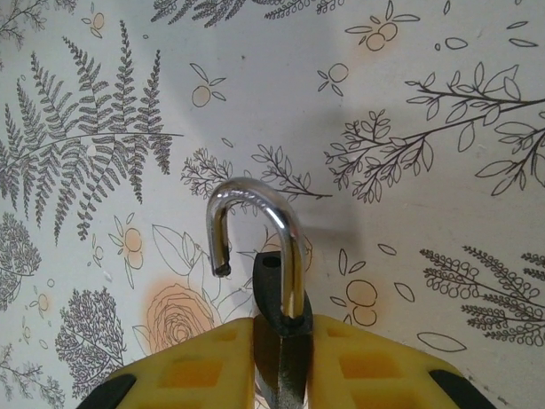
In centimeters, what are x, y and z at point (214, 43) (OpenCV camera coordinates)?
(-2.1, -5.8, 12.3)

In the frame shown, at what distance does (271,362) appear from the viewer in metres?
0.084

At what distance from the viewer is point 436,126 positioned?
88 mm

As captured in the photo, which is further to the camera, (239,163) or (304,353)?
(239,163)

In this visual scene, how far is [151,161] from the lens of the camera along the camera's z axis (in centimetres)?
14.0

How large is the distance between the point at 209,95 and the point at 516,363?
12.0 centimetres

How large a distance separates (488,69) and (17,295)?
24.4cm

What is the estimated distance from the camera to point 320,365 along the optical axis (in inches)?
2.63

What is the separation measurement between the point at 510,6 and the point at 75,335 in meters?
0.209

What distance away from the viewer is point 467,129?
0.085 m

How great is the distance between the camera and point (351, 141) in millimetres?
99

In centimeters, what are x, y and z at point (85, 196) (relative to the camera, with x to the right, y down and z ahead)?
(-8.8, -0.4, 16.3)

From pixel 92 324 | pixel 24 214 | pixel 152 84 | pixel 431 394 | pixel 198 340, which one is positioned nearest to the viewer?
pixel 431 394

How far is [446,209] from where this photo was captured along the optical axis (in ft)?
0.287

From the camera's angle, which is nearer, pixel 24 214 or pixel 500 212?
pixel 500 212

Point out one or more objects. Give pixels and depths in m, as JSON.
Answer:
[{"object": "table", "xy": [435, 123], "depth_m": 0.088}]

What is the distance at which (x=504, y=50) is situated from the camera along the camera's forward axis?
8.0 centimetres
